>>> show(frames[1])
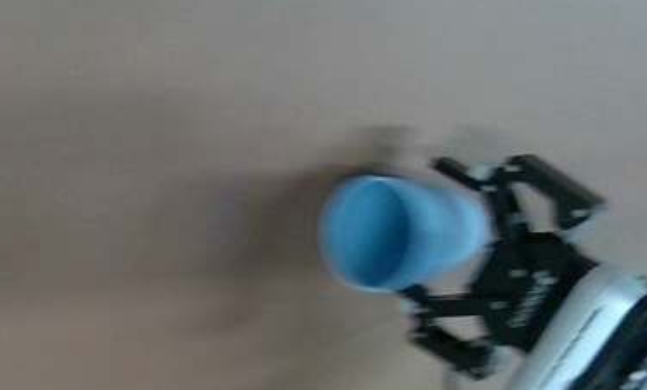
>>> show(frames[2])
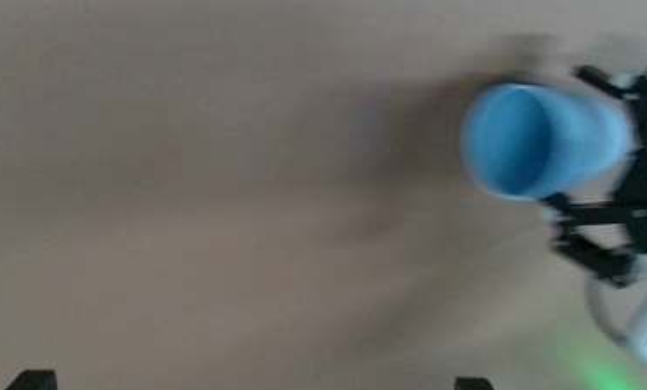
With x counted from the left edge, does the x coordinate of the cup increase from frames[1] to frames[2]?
yes

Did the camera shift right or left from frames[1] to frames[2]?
left

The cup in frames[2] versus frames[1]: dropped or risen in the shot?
risen

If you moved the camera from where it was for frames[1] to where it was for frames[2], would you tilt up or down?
down

